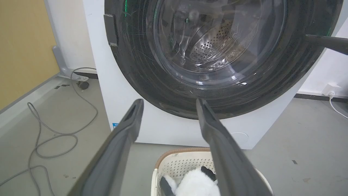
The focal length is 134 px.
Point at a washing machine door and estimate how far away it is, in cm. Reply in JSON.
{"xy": [217, 89], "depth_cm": 39.7}
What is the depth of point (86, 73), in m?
0.948
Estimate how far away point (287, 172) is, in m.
0.542
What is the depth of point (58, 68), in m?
0.836
